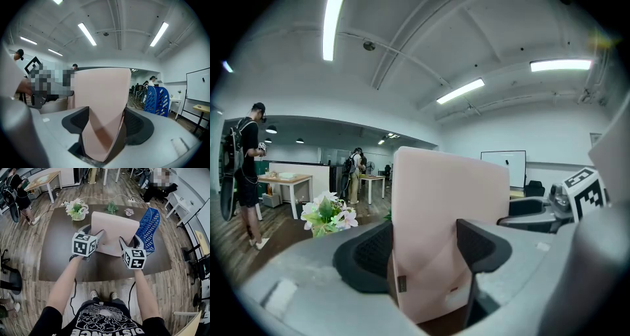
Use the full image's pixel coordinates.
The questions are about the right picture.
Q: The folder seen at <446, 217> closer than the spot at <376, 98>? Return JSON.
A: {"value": true}
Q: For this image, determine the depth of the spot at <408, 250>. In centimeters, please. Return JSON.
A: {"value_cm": 8.0}
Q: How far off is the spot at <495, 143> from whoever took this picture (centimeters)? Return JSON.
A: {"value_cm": 230.7}
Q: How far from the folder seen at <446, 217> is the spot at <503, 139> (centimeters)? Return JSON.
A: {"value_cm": 303.9}
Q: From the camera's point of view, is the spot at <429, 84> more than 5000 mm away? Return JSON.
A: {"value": false}
